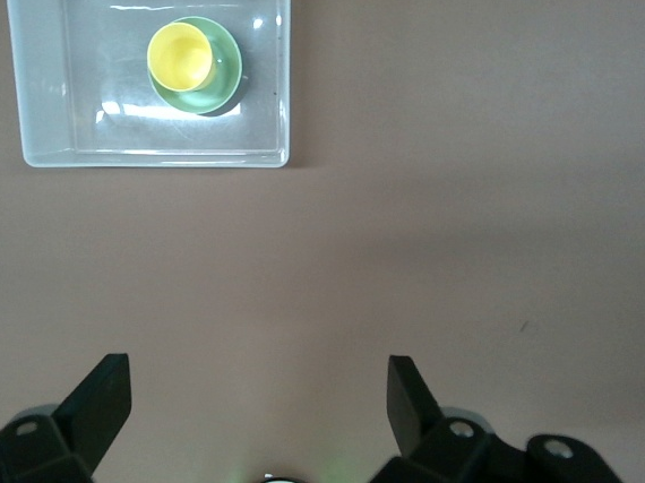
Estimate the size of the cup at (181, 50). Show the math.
True size ≈ 8.0 cm
Endpoints: (181, 22), (181, 92)
Size in the image = 92 − 22 = 70 px
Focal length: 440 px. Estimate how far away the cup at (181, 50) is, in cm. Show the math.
Depth = focal length × true size / size in the image = 440 × 8.0 / 70 = 50.3 cm
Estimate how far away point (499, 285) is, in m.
0.646
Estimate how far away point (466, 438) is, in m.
0.100
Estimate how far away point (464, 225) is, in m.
0.630
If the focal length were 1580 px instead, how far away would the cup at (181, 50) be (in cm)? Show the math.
Depth = focal length × true size / size in the image = 1580 × 8.0 / 70 = 180.6 cm
